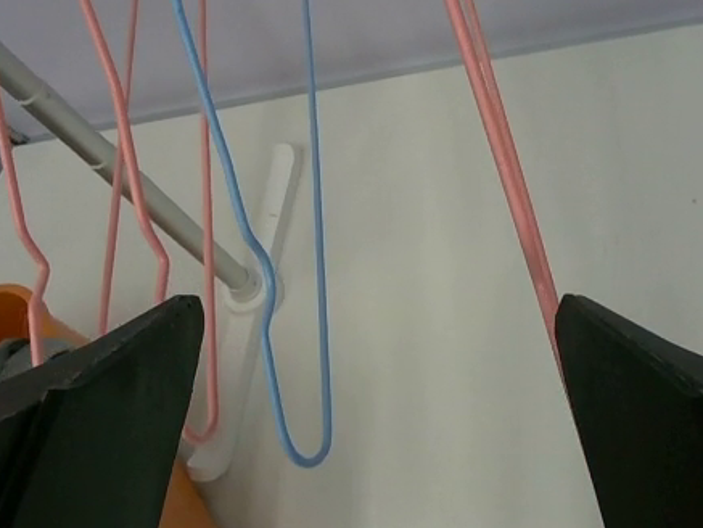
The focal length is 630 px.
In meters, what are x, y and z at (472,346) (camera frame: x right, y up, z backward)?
(0.106, -0.072, -0.552)

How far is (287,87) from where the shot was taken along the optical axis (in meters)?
0.816

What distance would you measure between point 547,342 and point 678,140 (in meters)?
0.230

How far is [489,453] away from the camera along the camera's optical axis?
0.505 m

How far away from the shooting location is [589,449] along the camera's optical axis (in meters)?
0.128

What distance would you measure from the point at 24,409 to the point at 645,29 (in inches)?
27.96

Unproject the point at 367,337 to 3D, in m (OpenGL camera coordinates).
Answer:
(0.016, -0.068, -0.596)

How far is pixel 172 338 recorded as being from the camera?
133mm

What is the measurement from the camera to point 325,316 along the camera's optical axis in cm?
62.1

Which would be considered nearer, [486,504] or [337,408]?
[486,504]

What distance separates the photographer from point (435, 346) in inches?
22.25

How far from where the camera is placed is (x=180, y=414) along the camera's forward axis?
0.140 metres

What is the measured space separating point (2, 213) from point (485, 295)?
718mm

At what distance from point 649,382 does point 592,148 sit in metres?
0.547

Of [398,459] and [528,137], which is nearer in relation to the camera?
[398,459]

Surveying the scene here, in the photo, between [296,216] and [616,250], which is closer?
[616,250]

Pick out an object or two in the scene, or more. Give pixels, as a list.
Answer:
- pink hanger (483,110)
- blue hanger (320,239)

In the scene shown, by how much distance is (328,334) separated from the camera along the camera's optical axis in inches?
24.18
